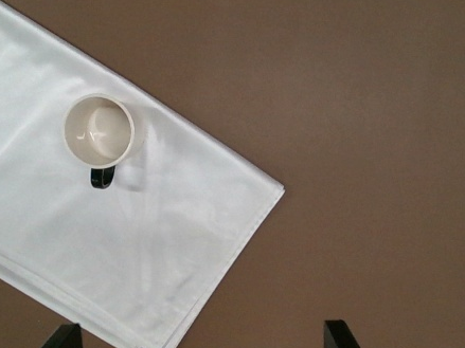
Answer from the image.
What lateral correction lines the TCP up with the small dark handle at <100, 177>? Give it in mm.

left: 165 mm

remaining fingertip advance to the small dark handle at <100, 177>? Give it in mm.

around 403 mm

